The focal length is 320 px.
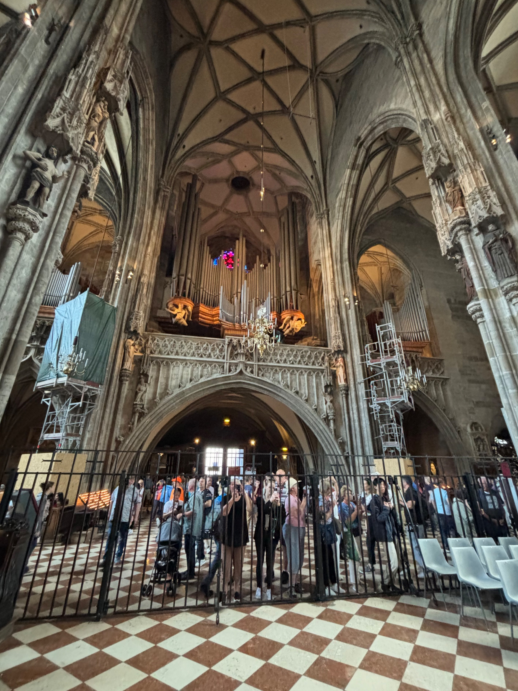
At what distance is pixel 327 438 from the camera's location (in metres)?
10.5

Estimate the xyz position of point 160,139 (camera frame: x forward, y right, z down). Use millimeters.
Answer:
(12984, -3907, -8126)

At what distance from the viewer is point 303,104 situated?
1416cm

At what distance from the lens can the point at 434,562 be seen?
3.88m

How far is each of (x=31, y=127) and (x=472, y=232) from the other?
7.65 meters

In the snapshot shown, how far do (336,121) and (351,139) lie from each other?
2.47 metres

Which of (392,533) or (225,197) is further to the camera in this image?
(225,197)

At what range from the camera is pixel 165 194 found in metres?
13.1

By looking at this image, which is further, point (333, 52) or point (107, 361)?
point (333, 52)

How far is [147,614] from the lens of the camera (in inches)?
135

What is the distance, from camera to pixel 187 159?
569 inches

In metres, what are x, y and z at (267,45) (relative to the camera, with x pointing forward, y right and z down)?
(12.47, 0.32, -11.39)

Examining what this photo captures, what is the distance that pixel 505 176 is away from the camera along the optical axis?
6460mm

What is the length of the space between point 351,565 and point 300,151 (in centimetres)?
1626

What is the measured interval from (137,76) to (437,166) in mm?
9521

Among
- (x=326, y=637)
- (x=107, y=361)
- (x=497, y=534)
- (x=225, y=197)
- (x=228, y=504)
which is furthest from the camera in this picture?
(x=225, y=197)

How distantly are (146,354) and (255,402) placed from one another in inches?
258

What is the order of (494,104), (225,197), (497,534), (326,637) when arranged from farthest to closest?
(225,197), (494,104), (497,534), (326,637)

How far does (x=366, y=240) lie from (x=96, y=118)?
1295cm

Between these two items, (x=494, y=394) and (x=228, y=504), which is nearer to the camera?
(x=228, y=504)

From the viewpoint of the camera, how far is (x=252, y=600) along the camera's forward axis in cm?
378

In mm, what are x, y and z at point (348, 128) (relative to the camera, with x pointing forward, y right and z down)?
(13236, 3632, -8774)

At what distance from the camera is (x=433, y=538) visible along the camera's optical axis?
3.99m
